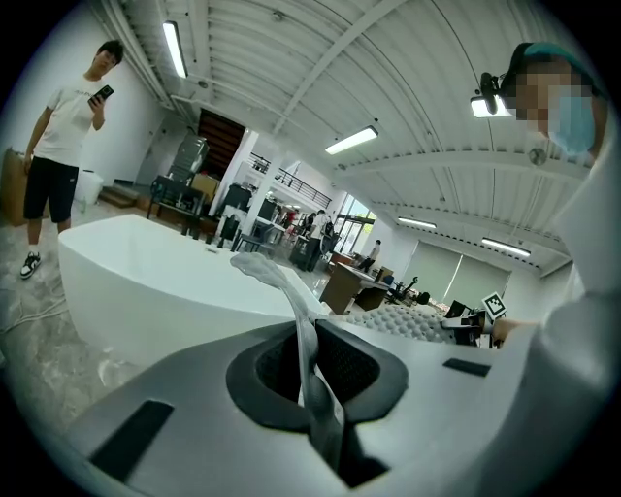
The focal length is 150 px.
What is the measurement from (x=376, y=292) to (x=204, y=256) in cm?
222.8

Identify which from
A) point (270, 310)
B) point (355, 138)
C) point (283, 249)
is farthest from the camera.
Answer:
point (283, 249)

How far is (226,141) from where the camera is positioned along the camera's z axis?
10.225 ft

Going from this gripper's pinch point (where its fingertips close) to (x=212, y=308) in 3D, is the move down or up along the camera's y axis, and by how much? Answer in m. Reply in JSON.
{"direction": "down", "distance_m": 0.181}

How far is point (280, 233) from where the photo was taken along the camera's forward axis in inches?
140.34

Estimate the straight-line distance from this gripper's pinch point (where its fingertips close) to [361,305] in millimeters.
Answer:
2451

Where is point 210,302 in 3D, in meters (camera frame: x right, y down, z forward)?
(-0.387, 0.211, 0.471)

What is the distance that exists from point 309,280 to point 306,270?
27.53 inches

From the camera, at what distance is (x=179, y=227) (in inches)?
95.01

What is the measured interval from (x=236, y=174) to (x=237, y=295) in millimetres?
4601

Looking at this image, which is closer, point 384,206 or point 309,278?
point 309,278

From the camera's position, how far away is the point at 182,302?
415mm

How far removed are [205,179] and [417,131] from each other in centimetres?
388.3

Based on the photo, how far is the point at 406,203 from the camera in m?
3.644

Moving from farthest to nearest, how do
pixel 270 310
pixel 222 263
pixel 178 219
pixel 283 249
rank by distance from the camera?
1. pixel 283 249
2. pixel 178 219
3. pixel 222 263
4. pixel 270 310

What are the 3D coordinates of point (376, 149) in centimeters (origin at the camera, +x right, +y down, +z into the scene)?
(119.1, -178.1, 226.5)

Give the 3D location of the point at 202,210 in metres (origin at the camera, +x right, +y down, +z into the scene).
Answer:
(-2.498, -0.841, 2.830)

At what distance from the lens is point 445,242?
389.6 centimetres

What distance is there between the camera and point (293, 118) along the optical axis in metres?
2.299

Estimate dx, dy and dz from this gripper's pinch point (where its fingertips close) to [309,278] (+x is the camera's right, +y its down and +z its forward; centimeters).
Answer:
(-7.6, 68.1, 328.0)

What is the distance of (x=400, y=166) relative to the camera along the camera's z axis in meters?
2.111

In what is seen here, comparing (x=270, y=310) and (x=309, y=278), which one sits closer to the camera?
(x=270, y=310)

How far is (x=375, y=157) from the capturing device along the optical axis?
98.41 inches

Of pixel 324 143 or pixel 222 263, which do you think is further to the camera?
pixel 324 143

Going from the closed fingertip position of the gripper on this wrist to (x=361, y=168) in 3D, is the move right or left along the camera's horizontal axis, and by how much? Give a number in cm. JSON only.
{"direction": "right", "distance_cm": 107.5}

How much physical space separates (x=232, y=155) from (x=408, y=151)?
14.189ft

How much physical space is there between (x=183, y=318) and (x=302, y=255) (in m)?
3.520
